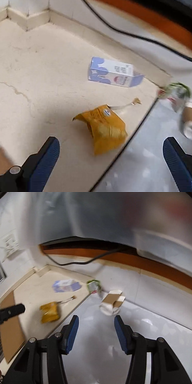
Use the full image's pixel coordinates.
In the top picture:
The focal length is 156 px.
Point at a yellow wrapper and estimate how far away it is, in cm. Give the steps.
Pixel: (104, 127)
Edges: (91, 109), (115, 148)
Size in pixels = √((115 - 91)² + (148 - 109)²) = 46 px
True size ≈ 6.7 cm
Distance from the camera = focal length · true size / size in pixels = 156 · 6.7 / 46 = 22.7 cm
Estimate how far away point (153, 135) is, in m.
0.27
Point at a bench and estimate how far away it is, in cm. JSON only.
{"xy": [22, 79], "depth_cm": 27.3}
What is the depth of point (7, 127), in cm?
21.1
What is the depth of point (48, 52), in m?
0.34
